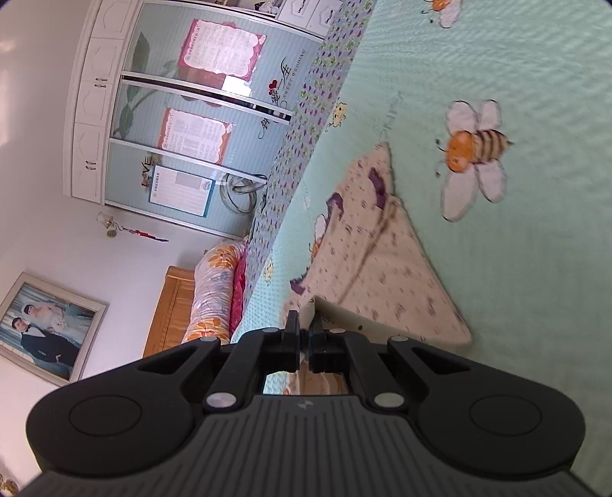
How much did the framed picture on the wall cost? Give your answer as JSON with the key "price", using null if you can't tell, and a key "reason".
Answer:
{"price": null, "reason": "I can't tell the price from the photo."}
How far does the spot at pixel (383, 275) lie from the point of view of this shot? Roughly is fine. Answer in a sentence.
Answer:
Seen from the camera, the spot at pixel (383, 275) lies at a depth of 35 cm.
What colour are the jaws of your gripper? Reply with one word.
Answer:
Black
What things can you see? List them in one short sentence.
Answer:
I can see a folded patterned garment on a bedspread with bees, a pillow, a wooden headboard, a white cabinet, a framed picture and my black gripper.
